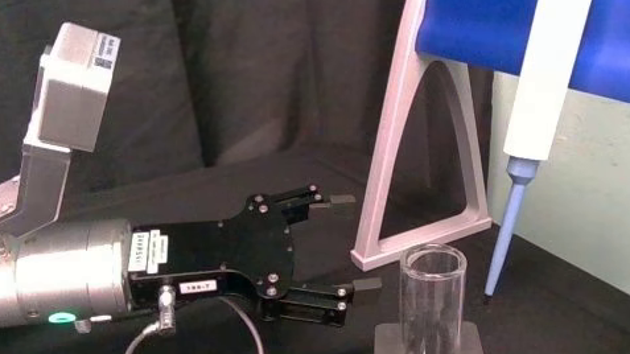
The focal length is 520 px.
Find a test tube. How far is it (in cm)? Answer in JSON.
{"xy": [432, 268], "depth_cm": 14.8}
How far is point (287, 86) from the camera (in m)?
0.77
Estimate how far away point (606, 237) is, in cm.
82.7
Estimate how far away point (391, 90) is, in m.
0.47
